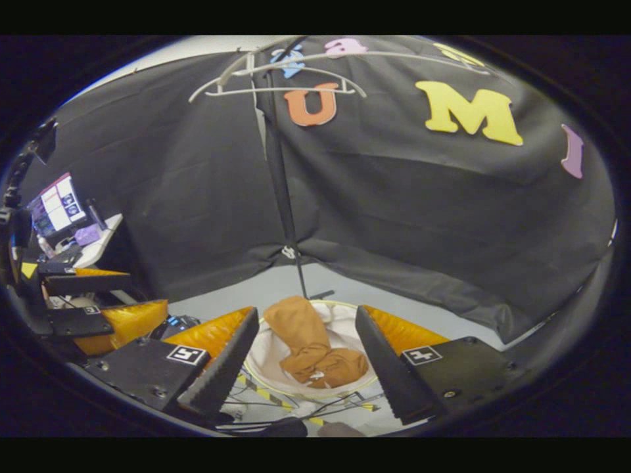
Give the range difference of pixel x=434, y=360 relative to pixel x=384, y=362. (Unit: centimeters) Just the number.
-2
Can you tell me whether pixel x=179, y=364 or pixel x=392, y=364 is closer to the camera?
pixel x=179, y=364
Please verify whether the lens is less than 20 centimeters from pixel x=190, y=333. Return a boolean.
true
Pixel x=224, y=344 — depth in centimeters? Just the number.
9
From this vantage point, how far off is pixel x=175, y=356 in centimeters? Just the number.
5
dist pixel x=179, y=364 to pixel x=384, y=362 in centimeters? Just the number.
10
